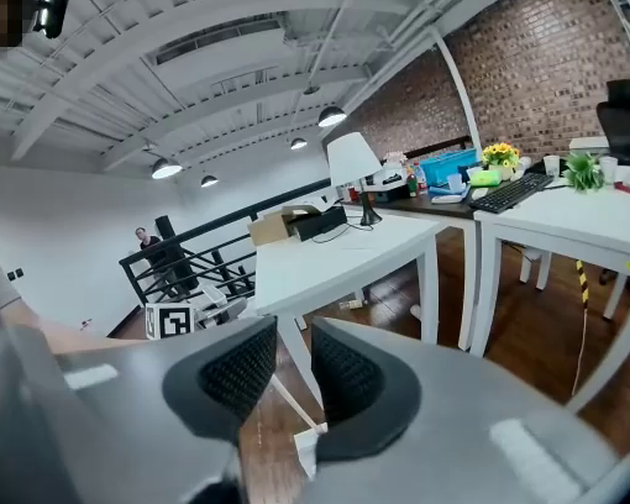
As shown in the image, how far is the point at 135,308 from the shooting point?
8.331ft

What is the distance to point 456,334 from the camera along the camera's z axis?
39.74 inches

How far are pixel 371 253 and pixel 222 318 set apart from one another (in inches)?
16.16

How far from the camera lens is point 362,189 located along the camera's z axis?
29.15 inches

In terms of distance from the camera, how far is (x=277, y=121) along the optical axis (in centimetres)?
419.2

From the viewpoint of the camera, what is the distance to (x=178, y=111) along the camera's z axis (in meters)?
2.13

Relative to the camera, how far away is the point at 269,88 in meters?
2.42

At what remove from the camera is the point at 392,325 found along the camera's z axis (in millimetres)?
1258

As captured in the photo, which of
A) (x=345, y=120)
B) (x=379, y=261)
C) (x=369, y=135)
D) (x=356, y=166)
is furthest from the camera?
(x=345, y=120)

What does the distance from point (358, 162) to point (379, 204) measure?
19.69 inches

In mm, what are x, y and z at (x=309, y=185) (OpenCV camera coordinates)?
(-45, -592, 1602)

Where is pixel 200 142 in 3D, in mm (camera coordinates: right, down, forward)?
(-2968, -2792, 3802)

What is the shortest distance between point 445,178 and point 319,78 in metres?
3.28

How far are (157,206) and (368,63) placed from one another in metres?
5.87

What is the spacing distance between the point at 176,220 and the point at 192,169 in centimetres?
150.1

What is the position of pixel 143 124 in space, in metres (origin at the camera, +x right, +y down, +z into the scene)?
(-2.876, -2.068, 1.922)

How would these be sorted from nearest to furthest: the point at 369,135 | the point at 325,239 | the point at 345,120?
the point at 325,239
the point at 369,135
the point at 345,120

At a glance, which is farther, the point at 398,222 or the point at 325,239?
the point at 325,239

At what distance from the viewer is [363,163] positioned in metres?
0.63

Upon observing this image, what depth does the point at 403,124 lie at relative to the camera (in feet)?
9.49

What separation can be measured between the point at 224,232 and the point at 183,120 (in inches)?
129.05

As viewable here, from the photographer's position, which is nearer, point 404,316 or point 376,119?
point 404,316
